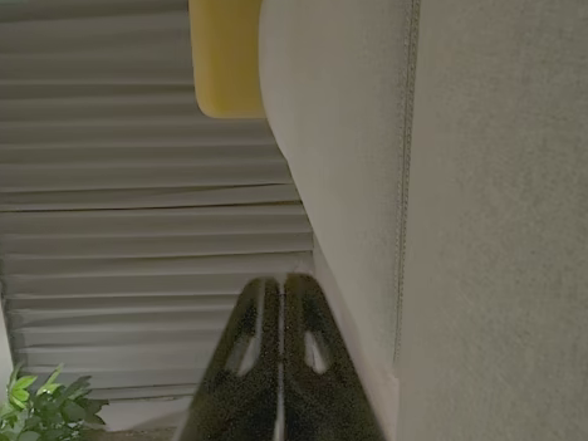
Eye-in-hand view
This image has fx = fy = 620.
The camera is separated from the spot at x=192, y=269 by 4.13 meters.
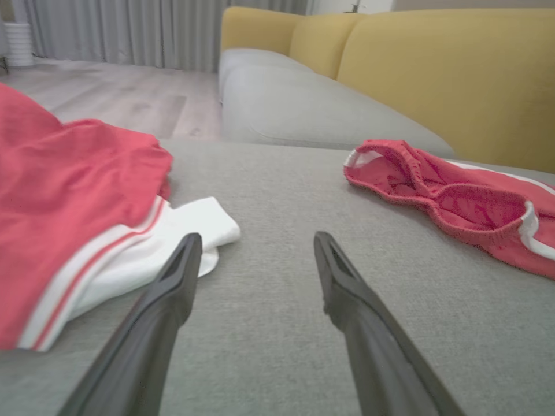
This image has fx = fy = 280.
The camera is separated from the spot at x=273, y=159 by 0.38 meters.
